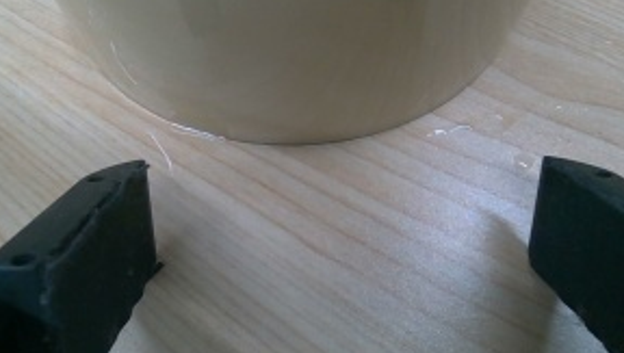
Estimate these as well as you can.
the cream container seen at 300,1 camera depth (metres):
0.074
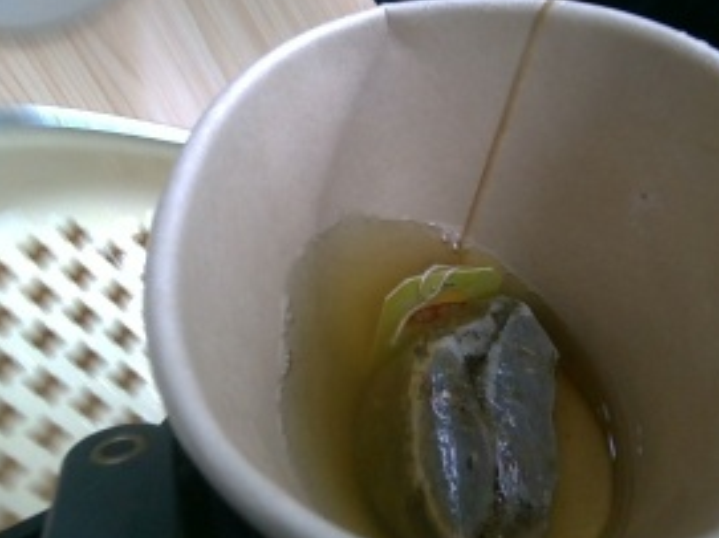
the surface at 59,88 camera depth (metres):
0.312
